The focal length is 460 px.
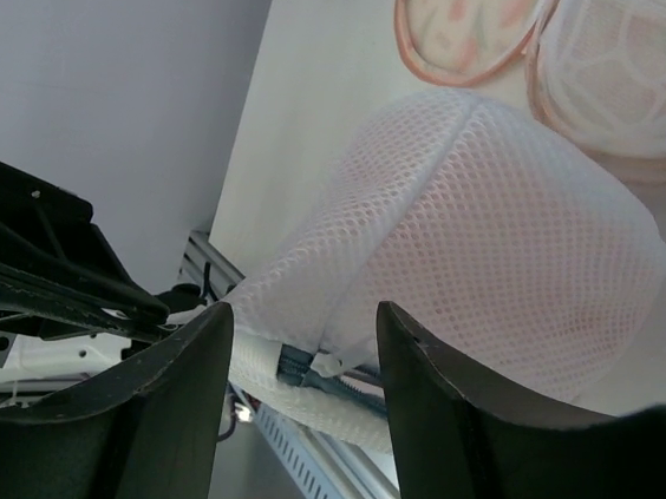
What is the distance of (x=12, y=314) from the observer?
0.541ft

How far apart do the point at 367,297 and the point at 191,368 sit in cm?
8.7

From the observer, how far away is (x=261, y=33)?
0.732 metres

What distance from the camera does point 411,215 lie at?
168mm

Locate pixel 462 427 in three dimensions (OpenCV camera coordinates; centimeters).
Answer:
(1.9, 2.6, 6.8)

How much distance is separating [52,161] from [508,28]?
604 millimetres

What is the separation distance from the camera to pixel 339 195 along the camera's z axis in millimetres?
182

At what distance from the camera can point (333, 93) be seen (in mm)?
504

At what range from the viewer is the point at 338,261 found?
16.7 cm

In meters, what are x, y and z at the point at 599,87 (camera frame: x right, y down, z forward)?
(0.156, -0.095, 0.274)

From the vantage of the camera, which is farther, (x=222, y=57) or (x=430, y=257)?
(x=222, y=57)

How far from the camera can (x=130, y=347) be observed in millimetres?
432

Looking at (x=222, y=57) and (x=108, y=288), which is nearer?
(x=108, y=288)

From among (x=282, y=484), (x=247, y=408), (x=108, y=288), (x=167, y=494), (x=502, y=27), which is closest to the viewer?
(x=167, y=494)

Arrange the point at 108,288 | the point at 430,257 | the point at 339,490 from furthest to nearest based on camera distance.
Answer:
the point at 339,490 → the point at 430,257 → the point at 108,288

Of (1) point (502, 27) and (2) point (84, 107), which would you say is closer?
(1) point (502, 27)

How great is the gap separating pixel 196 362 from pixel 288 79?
54.7 centimetres

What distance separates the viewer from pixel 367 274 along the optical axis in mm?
169

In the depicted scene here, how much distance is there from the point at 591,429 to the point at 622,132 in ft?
0.873

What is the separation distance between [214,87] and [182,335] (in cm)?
69.1

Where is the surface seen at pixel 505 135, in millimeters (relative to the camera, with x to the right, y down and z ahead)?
(63, -42, 171)

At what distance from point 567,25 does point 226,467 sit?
0.579 m

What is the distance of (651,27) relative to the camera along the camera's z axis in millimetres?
259
